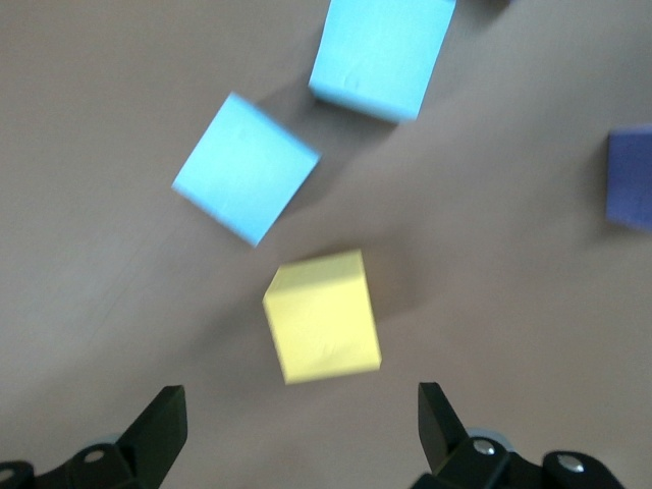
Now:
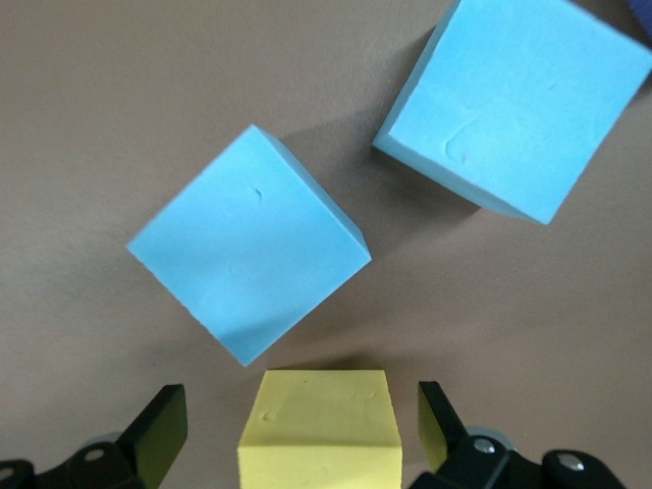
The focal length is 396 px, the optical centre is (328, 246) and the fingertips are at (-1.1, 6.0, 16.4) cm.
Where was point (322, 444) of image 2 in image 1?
[315, 284]
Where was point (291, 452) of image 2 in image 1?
[298, 293]
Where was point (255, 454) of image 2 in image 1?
[276, 299]
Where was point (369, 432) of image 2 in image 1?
[345, 272]
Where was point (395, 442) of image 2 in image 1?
[361, 274]
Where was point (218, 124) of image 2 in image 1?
[212, 101]
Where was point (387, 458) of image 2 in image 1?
[356, 284]
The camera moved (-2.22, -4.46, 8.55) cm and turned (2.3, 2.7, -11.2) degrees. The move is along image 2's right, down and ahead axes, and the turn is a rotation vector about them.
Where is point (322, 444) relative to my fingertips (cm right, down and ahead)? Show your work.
Same point in image 1: (315, 284)
Lens distortion: small
Corrected for the turn = (315, 284) rotated by (-2.3, -2.7, 11.2) degrees = (288, 295)
Parallax in y = 295 - 444 = -149 px
Pixels from centre = 295 - 246 = 49 px
Depth = (focal length * move down - pixels from centre * move ahead) / parallax = (396 * (-4.46) - 49 * 8.55) / (-149) = (-1766.16 - 418.95) / (-149) = -2185.11 / (-149) = 14.7 cm
Right of the camera: about -0.2 cm
Down from the camera: about 7.5 cm
From the fingertips = (right, down, depth) - fingertips = (-0.2, 7.5, 14.7) - (-1.1, 6.0, 16.4) = (0.9, 1.5, -1.7) cm
Between the fingers? maybe
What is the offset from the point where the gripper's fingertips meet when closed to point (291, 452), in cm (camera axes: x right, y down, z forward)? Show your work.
Same point in image 1: (298, 293)
Lens distortion: small
Corrected for the turn = (298, 293) rotated by (-2.3, -2.7, 11.2) degrees = (269, 301)
Parallax in y = 301 - 452 = -151 px
Pixels from centre = 301 - 246 = 55 px
Depth = (focal length * move down - pixels from centre * move ahead) / parallax = (396 * (-4.46) - 55 * 8.55) / (-151) = (-1766.16 - 470.25) / (-151) = -2236.41 / (-151) = 14.8 cm
Right of the camera = (x - centre x) * depth / focal length = (291 - 328) * 14.8 / 396 = -1.4 cm
Down from the camera = (y - centre y) * depth / focal length = (452 - 246) * 14.8 / 396 = 7.7 cm
From the fingertips = (right, down, depth) - fingertips = (-1.4, 7.7, 14.8) - (-1.1, 6.0, 16.4) = (-0.3, 1.7, -1.6) cm
Between the fingers? maybe
